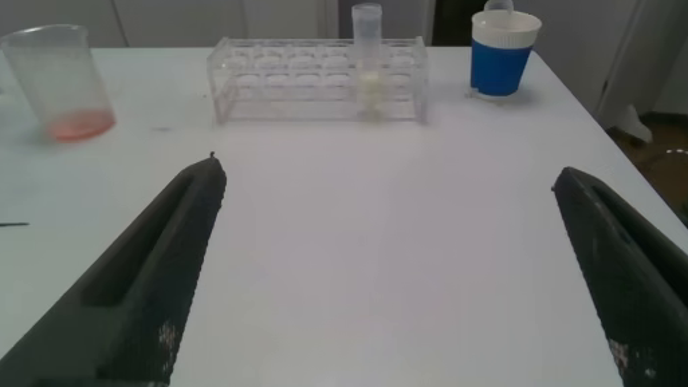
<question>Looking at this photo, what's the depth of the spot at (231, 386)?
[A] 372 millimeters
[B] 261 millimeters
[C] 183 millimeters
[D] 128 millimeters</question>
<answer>B</answer>
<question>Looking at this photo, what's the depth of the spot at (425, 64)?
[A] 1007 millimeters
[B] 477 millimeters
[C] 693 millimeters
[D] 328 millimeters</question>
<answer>B</answer>
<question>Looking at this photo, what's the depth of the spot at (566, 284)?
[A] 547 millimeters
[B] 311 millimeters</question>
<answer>B</answer>
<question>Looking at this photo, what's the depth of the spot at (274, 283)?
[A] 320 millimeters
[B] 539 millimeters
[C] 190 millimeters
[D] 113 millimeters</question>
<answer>A</answer>
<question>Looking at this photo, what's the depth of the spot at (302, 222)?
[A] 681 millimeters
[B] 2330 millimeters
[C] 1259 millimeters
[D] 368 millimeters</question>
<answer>D</answer>
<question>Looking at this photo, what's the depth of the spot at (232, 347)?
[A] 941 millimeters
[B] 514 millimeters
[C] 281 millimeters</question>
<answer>C</answer>
